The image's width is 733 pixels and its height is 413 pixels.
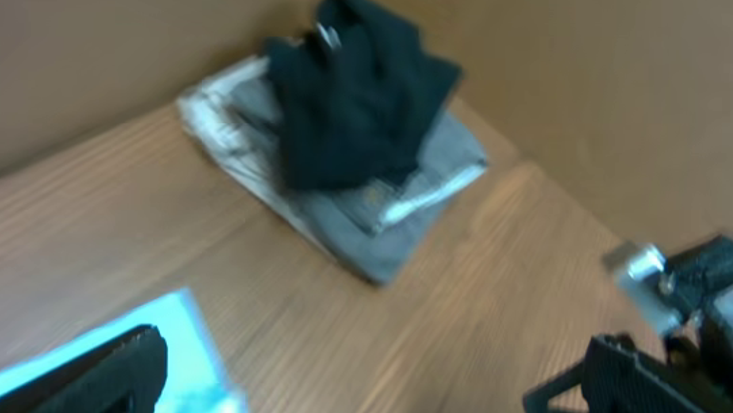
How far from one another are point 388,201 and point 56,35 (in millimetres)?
316

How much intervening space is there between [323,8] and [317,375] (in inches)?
15.33

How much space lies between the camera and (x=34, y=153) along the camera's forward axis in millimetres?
412

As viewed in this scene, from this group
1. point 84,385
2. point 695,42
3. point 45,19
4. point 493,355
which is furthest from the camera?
point 695,42

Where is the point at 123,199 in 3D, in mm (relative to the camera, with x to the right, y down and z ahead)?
(-234, -7, 428)

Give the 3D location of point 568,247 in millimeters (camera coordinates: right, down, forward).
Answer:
(322, 65, 694)

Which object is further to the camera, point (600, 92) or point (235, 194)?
point (600, 92)

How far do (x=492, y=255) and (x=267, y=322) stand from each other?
33.0 centimetres

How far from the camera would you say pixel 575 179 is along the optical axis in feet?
2.47

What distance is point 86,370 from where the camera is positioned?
0.07 meters

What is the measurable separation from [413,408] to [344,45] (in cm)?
38.5

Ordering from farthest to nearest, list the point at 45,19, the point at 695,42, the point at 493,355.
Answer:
the point at 695,42 → the point at 493,355 → the point at 45,19

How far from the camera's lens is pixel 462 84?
0.77 meters

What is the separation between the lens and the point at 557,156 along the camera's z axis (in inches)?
29.41

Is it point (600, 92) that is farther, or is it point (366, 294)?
point (600, 92)

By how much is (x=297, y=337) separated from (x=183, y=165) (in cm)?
21.9

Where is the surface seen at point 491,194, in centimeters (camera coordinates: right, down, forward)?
(19.4, -1.9, 68.1)

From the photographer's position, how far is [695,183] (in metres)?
0.65

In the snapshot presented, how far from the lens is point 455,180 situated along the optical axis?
1.797 ft

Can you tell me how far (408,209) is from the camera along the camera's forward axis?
49.7 cm

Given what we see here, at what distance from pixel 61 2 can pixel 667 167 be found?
77.3 centimetres

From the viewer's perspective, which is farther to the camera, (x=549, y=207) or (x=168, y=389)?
(x=549, y=207)

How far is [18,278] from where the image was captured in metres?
0.36
